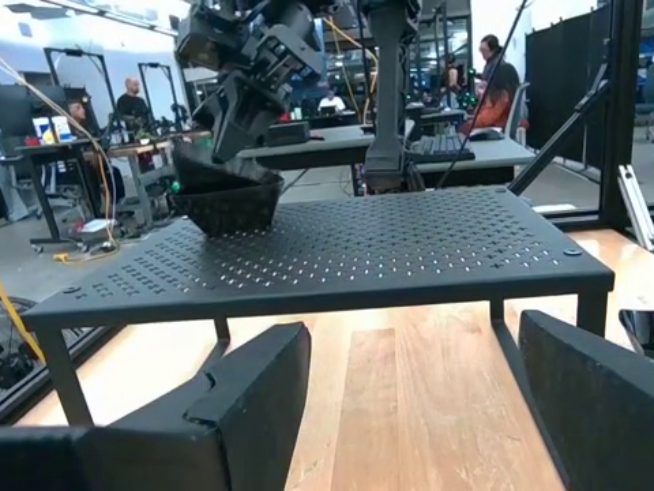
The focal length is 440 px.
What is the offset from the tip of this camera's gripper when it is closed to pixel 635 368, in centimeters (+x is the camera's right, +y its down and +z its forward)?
(3.0, 0.0, -4.1)

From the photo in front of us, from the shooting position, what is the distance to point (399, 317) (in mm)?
520

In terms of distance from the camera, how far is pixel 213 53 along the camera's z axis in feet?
1.409

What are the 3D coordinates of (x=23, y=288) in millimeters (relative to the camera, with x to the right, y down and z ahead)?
(-2111, 302, 3283)

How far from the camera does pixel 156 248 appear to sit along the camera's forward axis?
14.05 inches

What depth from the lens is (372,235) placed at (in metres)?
0.326

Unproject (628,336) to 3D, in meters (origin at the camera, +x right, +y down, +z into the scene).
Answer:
(0.281, 0.084, 0.382)

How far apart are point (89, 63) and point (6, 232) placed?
2051 mm

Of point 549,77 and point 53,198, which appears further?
point 53,198

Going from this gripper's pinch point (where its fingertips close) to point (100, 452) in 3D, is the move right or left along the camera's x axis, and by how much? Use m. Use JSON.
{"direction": "left", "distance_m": 0.041}

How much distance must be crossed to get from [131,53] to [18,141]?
1.331 m

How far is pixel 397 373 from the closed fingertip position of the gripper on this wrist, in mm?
330

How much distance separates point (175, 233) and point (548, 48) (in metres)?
4.244

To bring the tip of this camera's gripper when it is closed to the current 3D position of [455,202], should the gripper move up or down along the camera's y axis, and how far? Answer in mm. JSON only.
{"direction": "up", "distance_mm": 59}

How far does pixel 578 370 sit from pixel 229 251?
0.923ft

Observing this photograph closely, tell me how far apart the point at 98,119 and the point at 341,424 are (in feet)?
15.550

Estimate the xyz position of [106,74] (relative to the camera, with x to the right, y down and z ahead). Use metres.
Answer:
(-2.031, -1.590, 4.307)

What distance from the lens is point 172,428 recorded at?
0.059 metres

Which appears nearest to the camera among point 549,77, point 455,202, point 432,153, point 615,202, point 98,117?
point 455,202

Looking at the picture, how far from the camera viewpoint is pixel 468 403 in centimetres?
36.2

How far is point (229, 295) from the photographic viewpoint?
25.2 centimetres

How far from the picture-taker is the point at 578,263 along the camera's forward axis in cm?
22.4

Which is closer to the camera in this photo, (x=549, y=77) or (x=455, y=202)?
(x=455, y=202)

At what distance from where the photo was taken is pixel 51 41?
4.334m

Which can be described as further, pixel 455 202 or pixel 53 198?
pixel 53 198

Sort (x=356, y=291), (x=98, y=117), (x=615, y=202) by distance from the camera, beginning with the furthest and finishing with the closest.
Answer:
(x=98, y=117), (x=615, y=202), (x=356, y=291)

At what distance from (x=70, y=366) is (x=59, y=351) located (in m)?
0.012
